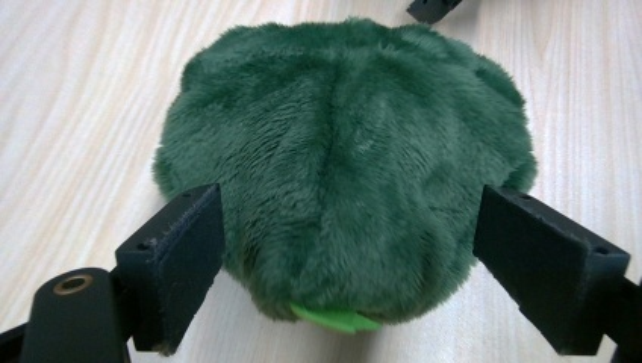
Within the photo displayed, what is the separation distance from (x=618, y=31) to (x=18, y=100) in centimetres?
37.6

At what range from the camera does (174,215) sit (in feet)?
0.251

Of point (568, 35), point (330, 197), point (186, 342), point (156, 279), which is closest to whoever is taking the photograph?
point (156, 279)

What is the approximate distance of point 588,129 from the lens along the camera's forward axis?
0.184 m

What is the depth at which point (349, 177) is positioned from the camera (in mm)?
104

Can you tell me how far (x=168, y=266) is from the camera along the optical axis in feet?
0.225

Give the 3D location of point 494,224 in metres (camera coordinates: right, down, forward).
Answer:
(0.046, 0.011, 0.087)

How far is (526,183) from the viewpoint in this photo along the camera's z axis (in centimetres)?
10.9

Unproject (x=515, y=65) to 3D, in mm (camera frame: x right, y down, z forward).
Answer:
(119, -71, 199)

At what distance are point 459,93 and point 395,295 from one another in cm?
7.4

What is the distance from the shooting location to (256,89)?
120 millimetres

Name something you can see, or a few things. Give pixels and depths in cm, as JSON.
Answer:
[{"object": "plush toy", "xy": [341, 159], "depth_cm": 10.6}]

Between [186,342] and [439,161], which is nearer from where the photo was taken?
[439,161]

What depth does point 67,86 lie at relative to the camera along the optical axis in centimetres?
20.4

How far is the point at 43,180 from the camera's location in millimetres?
182

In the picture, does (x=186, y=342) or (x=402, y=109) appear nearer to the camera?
(x=402, y=109)

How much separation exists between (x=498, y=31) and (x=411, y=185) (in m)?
0.165

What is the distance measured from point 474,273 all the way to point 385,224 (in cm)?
8.5
